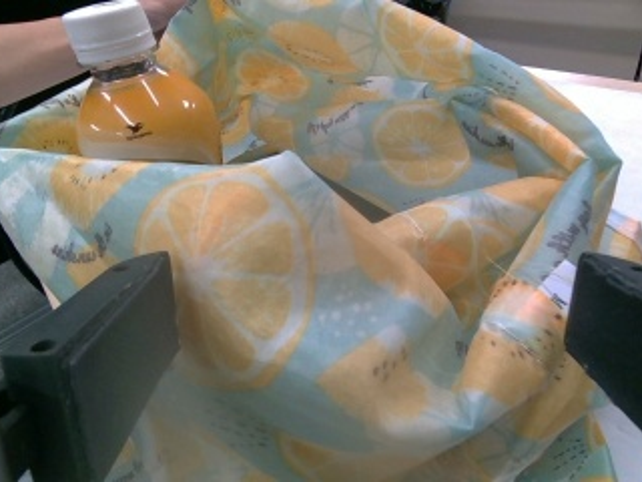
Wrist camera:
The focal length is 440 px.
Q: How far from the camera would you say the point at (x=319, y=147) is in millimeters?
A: 255
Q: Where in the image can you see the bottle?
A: (x=143, y=95)
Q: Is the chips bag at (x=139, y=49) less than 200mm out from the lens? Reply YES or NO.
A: not in this picture
